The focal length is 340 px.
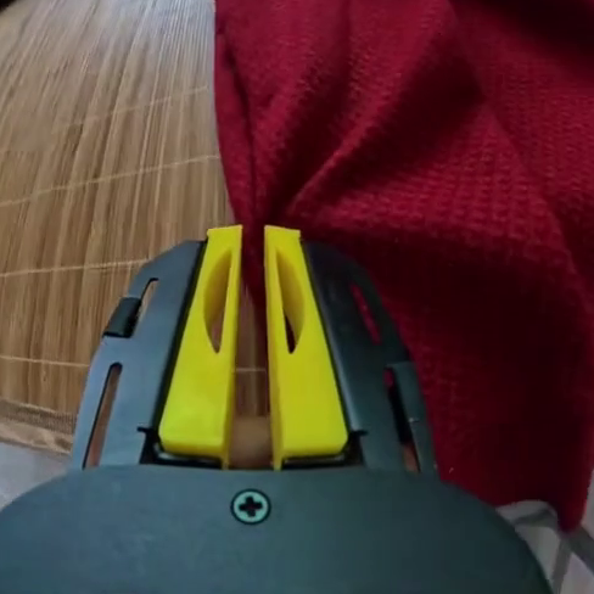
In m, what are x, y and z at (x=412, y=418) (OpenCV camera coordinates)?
(0.026, 0.028, 0.075)

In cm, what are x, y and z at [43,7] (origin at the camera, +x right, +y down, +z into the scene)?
(-34.8, -39.4, 27.5)

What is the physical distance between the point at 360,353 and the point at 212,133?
180 mm

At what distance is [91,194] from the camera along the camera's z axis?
0.205m

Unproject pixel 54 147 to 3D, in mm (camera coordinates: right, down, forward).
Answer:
(-200, -118, 219)

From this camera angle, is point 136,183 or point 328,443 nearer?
point 328,443

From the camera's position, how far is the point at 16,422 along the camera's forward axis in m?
0.187

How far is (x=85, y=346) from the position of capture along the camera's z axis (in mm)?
185

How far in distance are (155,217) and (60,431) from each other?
0.500 feet

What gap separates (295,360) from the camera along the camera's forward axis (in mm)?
82

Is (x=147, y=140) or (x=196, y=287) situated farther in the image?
(x=147, y=140)

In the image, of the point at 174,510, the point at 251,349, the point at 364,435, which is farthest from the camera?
the point at 251,349

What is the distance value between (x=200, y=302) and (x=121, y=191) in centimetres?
16.1

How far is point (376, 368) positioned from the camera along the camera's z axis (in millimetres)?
82

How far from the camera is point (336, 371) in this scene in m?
0.081

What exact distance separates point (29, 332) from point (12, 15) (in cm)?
53.3

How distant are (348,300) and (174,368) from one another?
1.97 inches

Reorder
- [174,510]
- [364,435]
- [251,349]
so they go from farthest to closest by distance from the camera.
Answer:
[251,349] > [364,435] > [174,510]

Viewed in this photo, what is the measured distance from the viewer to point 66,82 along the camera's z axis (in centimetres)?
23.3

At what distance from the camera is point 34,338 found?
0.623 ft

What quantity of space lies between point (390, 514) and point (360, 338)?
4.4cm

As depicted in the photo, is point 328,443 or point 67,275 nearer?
point 328,443

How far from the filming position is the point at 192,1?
0.758 ft
